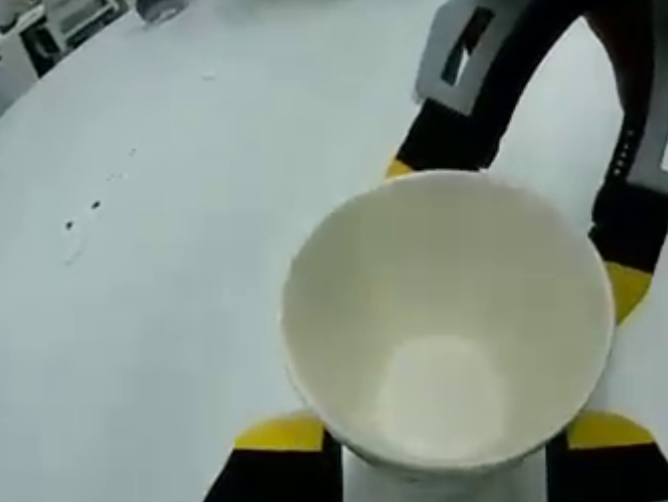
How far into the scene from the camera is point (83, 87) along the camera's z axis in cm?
58.4

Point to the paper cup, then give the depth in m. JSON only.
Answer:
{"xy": [448, 338], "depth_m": 0.117}

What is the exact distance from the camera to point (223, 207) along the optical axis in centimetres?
31.7

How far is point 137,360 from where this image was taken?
0.251m

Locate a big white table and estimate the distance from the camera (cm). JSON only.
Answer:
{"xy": [147, 274], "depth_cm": 29.3}

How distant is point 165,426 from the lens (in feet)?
0.722

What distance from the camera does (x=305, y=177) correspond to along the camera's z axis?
318mm

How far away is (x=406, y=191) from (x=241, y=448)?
0.255 feet

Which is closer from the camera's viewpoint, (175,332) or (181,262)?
(175,332)

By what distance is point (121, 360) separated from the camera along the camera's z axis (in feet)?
0.830

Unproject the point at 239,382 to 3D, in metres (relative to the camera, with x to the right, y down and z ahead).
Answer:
(-0.055, 0.073, 0.228)

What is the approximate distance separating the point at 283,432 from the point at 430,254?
6.1 cm

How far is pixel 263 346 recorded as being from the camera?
9.42 inches

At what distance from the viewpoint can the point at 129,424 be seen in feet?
0.736

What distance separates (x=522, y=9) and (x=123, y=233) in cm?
32.8

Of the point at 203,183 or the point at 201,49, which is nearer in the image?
the point at 203,183

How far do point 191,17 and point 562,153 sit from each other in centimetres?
68.6

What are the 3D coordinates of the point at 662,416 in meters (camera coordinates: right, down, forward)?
(0.159, 0.091, 0.156)

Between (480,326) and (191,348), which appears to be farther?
(191,348)
